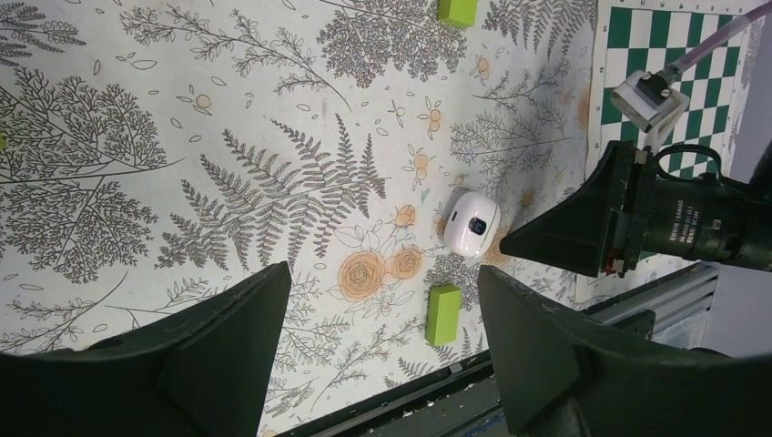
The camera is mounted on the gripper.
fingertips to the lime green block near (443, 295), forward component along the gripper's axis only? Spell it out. Eight centimetres.
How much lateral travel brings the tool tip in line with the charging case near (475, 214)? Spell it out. Seven centimetres right.
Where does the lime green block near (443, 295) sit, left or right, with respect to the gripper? Right.
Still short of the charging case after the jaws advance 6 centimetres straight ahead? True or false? True.
